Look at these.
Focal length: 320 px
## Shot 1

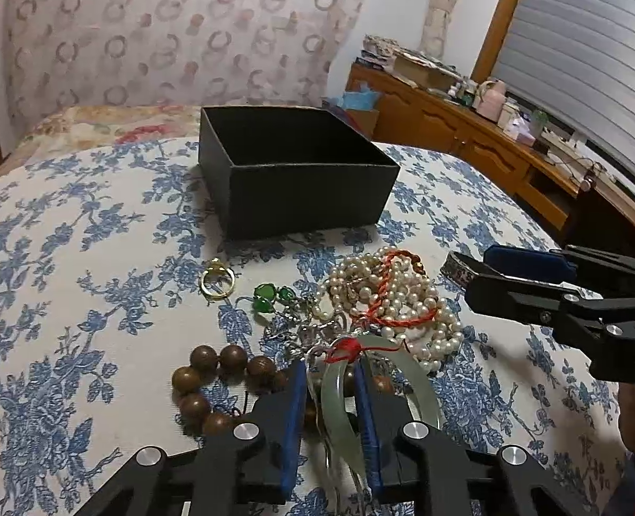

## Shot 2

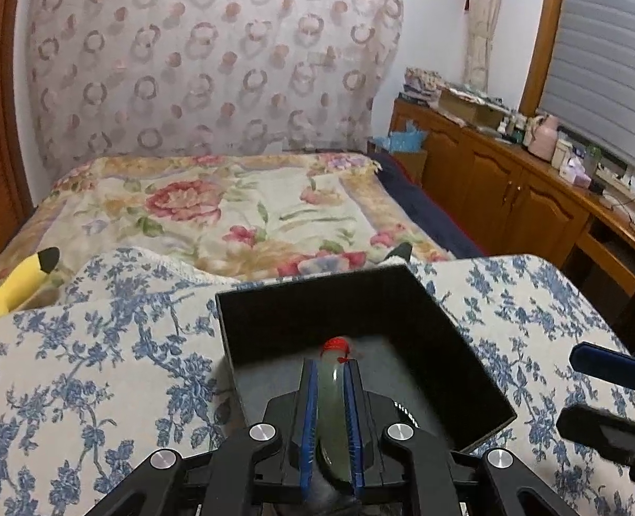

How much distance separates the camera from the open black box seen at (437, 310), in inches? 7
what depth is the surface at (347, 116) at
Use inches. 78
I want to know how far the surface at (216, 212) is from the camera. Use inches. 36
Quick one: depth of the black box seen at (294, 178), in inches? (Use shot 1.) 8
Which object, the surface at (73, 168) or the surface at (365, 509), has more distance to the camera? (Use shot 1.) surface at (73, 168)
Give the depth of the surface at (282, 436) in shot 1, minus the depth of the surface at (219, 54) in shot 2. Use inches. -57
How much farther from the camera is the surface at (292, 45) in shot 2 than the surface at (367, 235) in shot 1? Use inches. 54
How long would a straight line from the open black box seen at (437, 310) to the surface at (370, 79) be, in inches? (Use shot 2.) 81
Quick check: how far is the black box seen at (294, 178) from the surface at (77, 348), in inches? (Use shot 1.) 6
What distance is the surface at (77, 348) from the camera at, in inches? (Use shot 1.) 5
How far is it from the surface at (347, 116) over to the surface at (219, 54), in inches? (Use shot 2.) 36
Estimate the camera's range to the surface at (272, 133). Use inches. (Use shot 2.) 76
